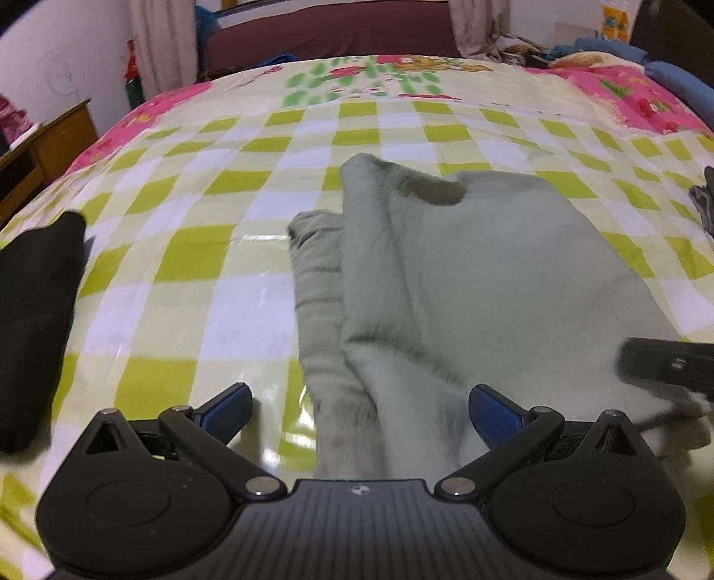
Of point [531, 54] and point [139, 391], the one farther from the camera is point [531, 54].
In this image, the depth of point [142, 70] is roughly 134.2 cm.
Relative to the camera, point [236, 477] sits at a depth of 6.1 cm.
From the lens, point [409, 69] is about 63.7 cm away.
Seen from the camera, point [470, 216] lies at a depth of 19.4 cm.
Point [120, 400] lies at roughly 15.1 cm from the camera.
The segment joining point [120, 400] and point [139, 391] has a length of 1.6 cm.
